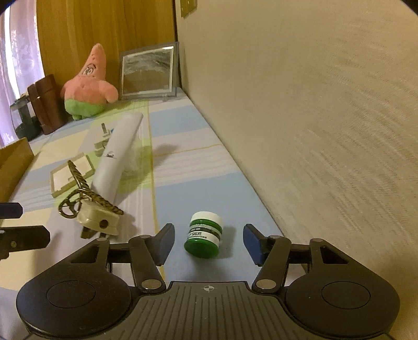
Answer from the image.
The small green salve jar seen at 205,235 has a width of 3 centimeters.
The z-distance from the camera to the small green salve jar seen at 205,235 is 15 centimeters.
